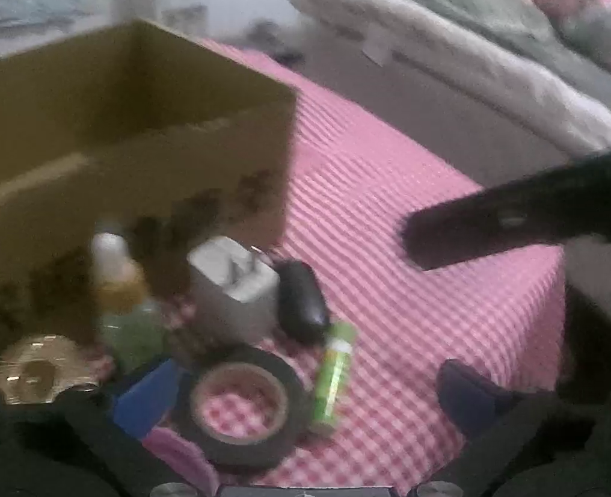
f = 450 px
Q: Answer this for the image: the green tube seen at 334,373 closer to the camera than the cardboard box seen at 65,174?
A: no
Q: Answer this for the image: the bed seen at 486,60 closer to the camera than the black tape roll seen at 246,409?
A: no
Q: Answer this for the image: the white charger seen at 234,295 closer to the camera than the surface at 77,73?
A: yes
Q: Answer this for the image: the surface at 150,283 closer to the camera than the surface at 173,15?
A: yes
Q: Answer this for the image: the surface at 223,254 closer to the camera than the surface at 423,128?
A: yes
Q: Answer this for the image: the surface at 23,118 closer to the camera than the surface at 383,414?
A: no
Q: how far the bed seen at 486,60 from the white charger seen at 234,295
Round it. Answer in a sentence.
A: I'd say 53 centimetres.
